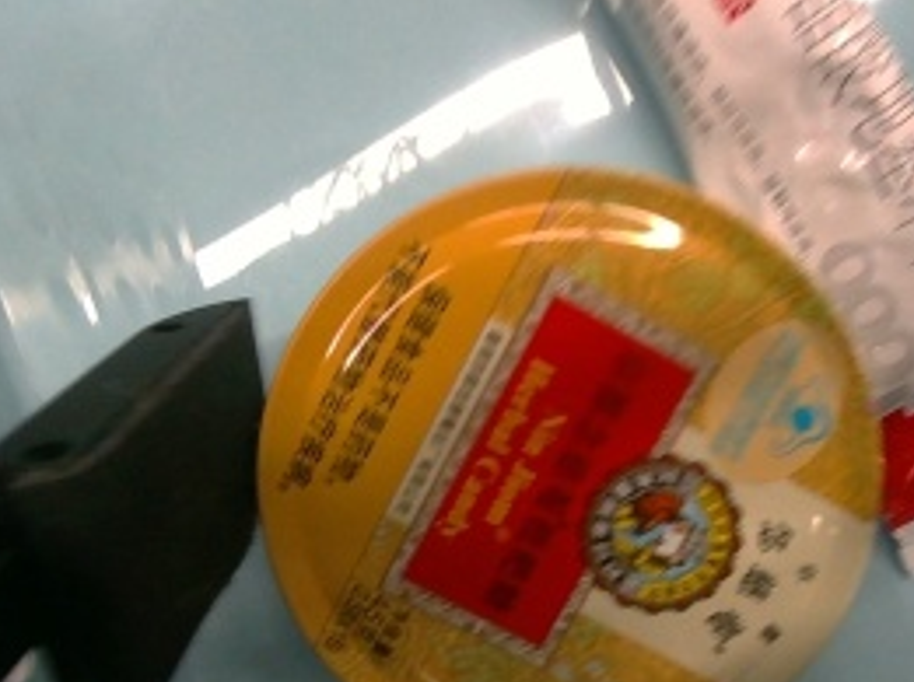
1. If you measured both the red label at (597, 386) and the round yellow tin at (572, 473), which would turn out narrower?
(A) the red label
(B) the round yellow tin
(A) the red label
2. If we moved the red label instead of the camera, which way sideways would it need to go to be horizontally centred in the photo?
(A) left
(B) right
(A) left
